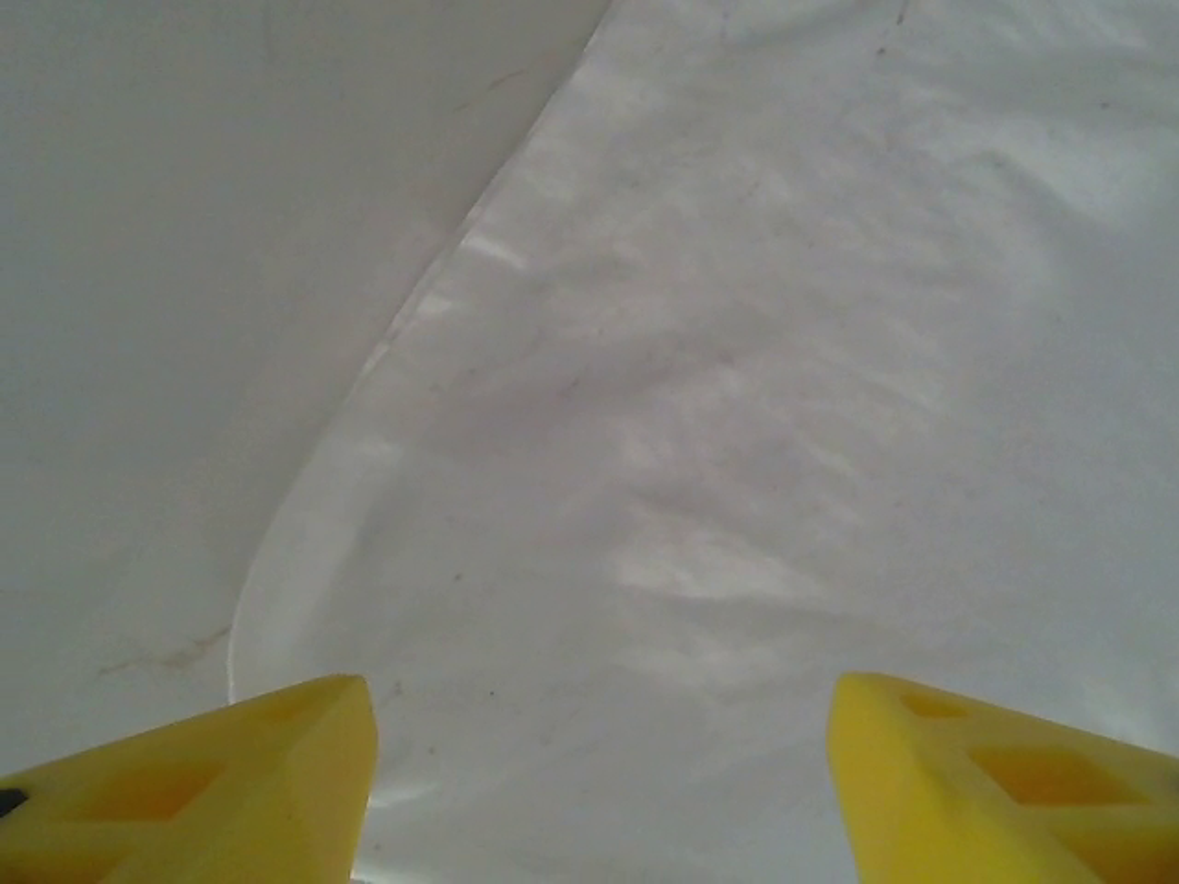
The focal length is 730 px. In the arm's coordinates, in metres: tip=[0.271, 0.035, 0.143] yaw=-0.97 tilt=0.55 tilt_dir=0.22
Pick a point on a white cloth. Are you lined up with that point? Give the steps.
White cloth: at (780, 387)
Where the gripper would land: (508, 585)
Offset right in the picture ≈ 0.088 m
Offset up in the picture ≈ 0.060 m
Picture right, in the arm's axes = (cos(yaw), sin(yaw)) = (cos(-0.97), sin(-0.97)) = (0.565, -0.825)
Picture up, in the arm's axes = (-sin(yaw), cos(yaw)) = (0.825, 0.565)
Move = offset right · picture right + offset up · picture up = 0.088 · (0.565, -0.825) + 0.060 · (0.825, 0.565) = (0.099, -0.039) m
New position = tip + move = (0.271, 0.035) + (0.099, -0.039) = (0.370, -0.004) m
Distance to move = √(0.099² + (-0.039)²) = 0.106 m
Lined up (within 0.02 m)? 0.106 ≥ 0.02, so no
